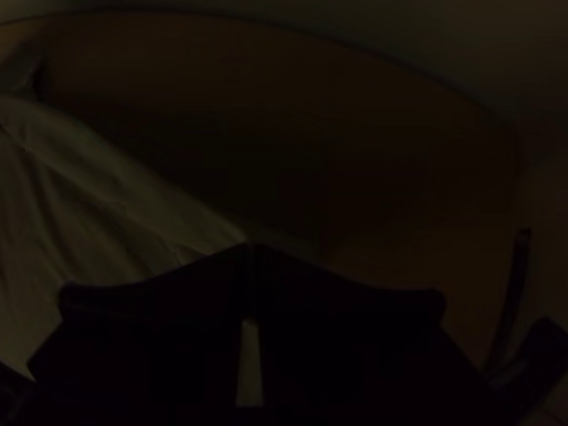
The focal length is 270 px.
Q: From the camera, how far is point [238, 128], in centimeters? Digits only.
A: 25.4
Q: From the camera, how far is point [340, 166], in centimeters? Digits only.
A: 26.2
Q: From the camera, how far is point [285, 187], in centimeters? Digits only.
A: 25.3
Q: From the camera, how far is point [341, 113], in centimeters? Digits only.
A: 27.0
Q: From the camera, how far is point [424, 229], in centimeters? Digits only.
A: 26.7
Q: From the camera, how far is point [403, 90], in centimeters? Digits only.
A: 28.6
